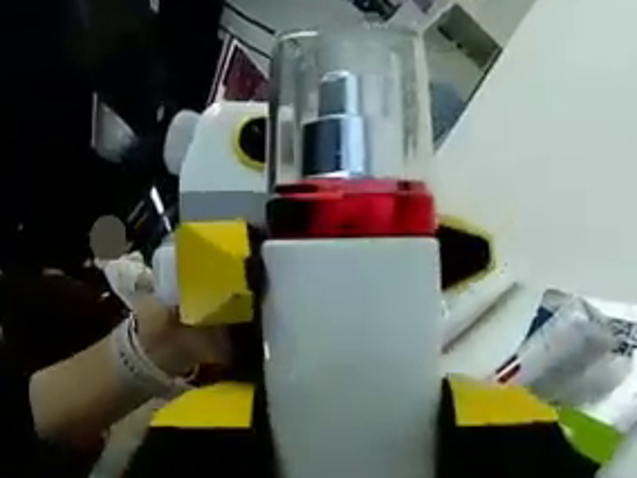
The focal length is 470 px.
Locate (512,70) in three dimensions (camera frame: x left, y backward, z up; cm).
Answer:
(-30.8, -67.1, 26.3)

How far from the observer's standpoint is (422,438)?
0.296 feet

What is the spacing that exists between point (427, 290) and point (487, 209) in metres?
0.392

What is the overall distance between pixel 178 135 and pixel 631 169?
29.7 cm

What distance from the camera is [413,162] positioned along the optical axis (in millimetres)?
93

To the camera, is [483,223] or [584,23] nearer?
[483,223]

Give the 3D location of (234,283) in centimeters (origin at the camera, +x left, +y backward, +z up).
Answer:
(1.7, -9.6, -0.9)

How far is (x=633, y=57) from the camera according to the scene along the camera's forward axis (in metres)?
0.353

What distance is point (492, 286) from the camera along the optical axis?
0.333 m

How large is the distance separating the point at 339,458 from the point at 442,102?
3.761 metres

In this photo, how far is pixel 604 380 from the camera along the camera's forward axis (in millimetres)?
198

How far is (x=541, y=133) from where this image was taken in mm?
446

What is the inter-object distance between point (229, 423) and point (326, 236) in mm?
42

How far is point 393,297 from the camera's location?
3.52 inches

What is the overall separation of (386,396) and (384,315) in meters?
0.017

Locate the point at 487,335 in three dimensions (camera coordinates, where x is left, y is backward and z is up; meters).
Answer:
(-0.118, -0.317, -0.071)

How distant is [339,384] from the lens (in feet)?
0.296

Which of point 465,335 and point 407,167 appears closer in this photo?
point 407,167

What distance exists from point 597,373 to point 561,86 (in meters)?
0.384

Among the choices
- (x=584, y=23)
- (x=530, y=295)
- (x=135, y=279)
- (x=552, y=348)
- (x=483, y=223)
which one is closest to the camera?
(x=552, y=348)

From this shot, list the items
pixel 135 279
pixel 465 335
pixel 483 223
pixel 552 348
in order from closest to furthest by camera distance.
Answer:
1. pixel 552 348
2. pixel 465 335
3. pixel 483 223
4. pixel 135 279

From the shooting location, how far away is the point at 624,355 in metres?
0.194

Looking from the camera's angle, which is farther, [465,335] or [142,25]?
[142,25]
